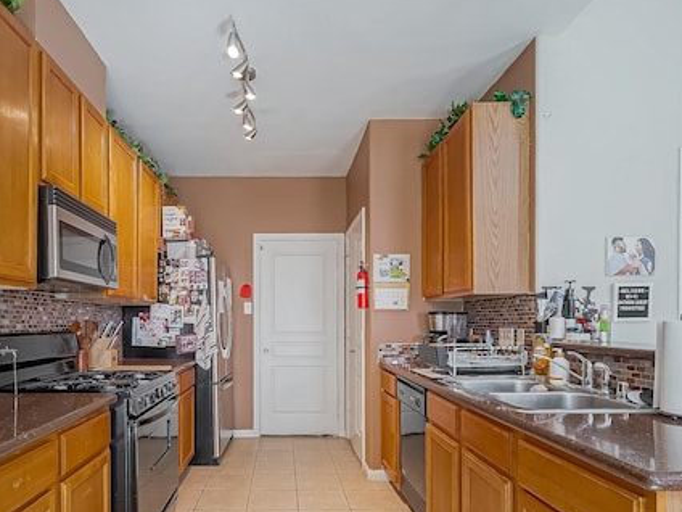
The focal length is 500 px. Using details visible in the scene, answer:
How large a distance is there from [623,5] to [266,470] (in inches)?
148

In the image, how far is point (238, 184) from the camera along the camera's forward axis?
5.00m

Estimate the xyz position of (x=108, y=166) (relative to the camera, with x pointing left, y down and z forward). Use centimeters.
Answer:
(136, -52, 278)

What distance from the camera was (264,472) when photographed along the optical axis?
148 inches

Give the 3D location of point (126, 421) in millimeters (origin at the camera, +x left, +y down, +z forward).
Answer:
(939, 720, 2034)

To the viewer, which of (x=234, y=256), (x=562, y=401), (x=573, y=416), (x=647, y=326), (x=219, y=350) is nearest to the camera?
(x=573, y=416)

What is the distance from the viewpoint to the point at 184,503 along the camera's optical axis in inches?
121

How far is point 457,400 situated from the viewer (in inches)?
86.9

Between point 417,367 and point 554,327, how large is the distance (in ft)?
2.89

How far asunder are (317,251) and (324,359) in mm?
1094

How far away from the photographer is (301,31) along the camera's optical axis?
2560 mm

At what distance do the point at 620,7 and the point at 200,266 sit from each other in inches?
123

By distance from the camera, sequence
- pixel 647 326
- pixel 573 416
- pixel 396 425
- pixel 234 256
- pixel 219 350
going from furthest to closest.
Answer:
pixel 234 256
pixel 219 350
pixel 396 425
pixel 647 326
pixel 573 416

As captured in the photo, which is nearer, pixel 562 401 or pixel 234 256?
pixel 562 401

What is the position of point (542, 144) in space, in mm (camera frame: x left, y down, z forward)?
(-1054, -588, 2828)

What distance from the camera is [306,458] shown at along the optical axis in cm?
419

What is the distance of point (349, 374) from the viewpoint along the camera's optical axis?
467 cm

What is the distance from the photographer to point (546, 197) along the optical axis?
2814 mm

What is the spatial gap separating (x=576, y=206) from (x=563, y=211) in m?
0.07

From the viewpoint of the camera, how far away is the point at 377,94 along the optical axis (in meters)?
3.37

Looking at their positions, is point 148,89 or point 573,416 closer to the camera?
point 573,416

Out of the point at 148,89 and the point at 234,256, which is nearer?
the point at 148,89

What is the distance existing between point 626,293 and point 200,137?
3.07 m
